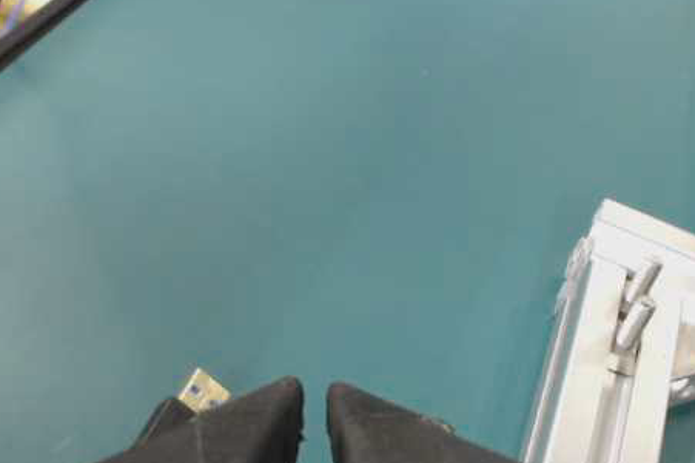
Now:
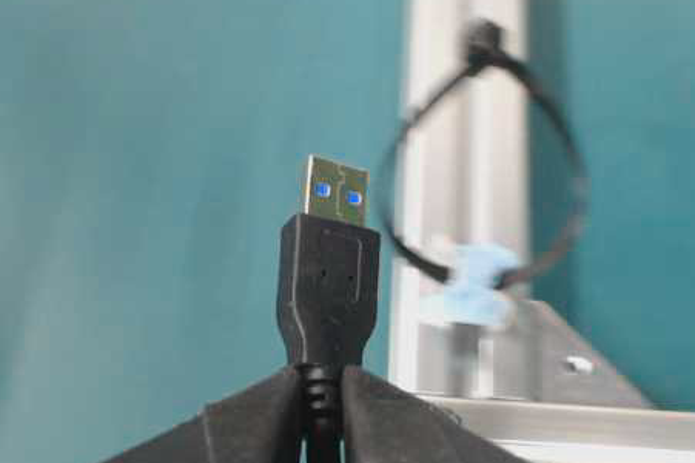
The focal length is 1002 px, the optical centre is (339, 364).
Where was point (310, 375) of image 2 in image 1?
moved
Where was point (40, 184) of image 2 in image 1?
out of view
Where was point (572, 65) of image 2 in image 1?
out of view
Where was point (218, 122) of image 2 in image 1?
out of view
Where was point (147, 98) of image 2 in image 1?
out of view
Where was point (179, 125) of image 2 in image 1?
out of view
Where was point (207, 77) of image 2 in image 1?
out of view
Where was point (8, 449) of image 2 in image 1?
out of view
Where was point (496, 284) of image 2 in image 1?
out of view
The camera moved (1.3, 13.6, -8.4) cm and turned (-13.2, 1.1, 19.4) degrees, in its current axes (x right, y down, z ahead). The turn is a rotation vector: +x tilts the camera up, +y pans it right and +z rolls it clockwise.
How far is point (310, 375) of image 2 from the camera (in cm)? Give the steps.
In image 1: it moved, so can't triangulate
Depth ≈ 16.1 cm
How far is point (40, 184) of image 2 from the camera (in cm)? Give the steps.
In image 1: out of view, so can't triangulate
Depth ≈ 27.6 cm
